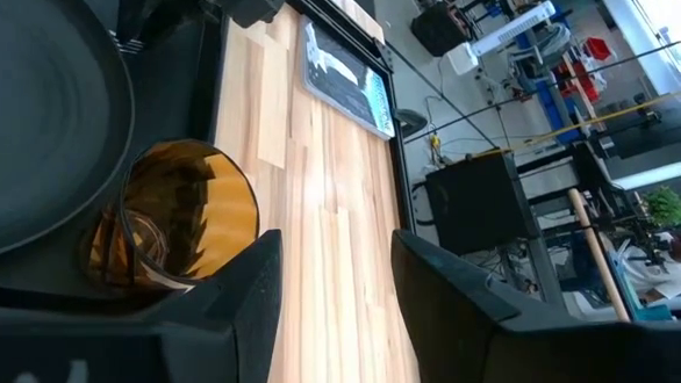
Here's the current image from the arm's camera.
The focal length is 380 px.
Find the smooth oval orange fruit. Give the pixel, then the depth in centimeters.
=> I don't see a smooth oval orange fruit.
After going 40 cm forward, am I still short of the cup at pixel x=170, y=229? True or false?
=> False.
